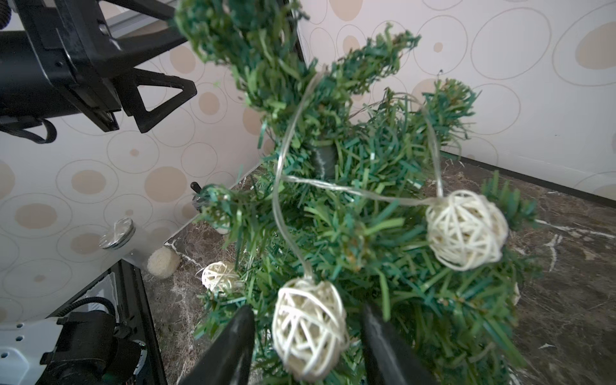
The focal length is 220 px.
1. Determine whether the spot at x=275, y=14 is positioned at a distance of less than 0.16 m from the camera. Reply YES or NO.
YES
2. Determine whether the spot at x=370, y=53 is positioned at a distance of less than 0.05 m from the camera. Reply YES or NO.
NO
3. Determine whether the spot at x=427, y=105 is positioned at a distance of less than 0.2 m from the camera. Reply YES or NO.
YES
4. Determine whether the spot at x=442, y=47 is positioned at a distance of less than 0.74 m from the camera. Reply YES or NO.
YES
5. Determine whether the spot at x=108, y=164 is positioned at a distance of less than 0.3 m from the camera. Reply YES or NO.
NO
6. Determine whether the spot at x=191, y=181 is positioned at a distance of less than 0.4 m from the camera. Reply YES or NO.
NO
